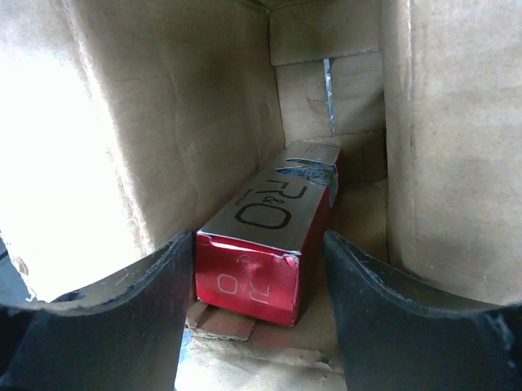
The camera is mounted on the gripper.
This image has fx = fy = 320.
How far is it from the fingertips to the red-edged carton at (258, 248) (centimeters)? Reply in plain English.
Straight-line range from the fingertips to the red-edged carton at (258, 248): 1.9 centimeters.
